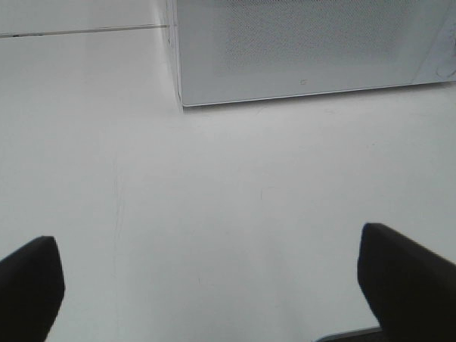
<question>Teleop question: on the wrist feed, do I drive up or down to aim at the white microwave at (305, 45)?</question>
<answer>Up</answer>
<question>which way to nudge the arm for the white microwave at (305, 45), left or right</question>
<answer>Right</answer>
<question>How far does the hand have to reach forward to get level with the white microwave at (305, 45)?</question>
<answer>399 millimeters</answer>
